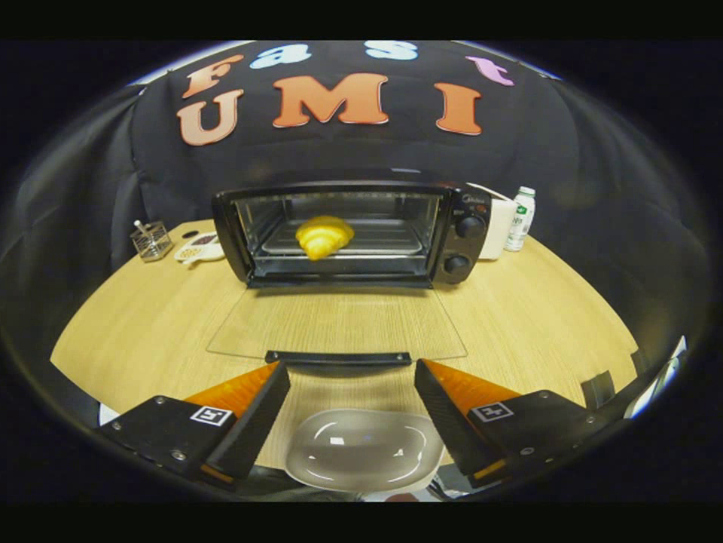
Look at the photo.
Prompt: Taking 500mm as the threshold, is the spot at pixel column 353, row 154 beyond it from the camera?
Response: Yes

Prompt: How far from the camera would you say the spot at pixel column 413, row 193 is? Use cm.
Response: 24.0

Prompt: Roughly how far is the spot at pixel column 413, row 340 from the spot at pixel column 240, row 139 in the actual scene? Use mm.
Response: 926

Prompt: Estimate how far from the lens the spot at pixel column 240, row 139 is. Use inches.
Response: 24.0

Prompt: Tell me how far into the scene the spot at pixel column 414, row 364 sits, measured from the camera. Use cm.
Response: 22.2

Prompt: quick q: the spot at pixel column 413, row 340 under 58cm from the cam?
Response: Yes

